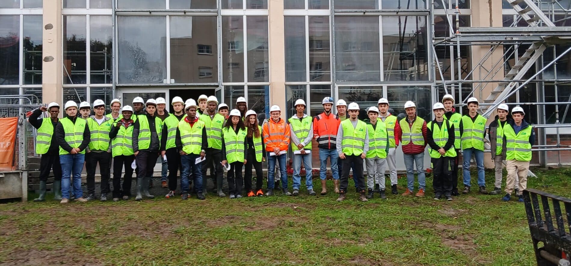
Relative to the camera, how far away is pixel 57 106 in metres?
8.91

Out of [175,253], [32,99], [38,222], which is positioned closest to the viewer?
[175,253]

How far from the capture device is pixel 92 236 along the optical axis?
6.09 metres

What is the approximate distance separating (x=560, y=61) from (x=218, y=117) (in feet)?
32.9

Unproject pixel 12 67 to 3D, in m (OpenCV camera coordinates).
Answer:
(-7.08, -1.70, 11.88)

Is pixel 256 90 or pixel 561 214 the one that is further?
pixel 256 90

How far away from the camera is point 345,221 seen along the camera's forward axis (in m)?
6.70

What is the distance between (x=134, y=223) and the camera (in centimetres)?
680

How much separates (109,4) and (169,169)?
588 cm

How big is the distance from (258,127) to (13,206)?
4.67 meters

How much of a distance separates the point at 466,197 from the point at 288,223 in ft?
13.5

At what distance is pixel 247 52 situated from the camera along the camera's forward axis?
12.5 metres

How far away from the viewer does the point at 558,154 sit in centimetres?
1284

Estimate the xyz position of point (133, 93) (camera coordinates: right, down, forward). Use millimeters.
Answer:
(-4056, -1051, 12227)

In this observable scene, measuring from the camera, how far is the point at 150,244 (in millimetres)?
5672

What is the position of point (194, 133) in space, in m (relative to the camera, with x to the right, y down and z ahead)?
(-1.74, 0.01, 8.72)

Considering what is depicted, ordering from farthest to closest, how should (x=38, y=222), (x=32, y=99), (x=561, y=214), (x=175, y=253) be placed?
1. (x=32, y=99)
2. (x=38, y=222)
3. (x=175, y=253)
4. (x=561, y=214)

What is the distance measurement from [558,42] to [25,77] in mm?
13820

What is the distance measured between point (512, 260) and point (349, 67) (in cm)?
828

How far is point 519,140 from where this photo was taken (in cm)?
851

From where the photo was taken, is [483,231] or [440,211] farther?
[440,211]

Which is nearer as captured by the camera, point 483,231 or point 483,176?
point 483,231

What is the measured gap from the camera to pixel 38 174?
979 cm
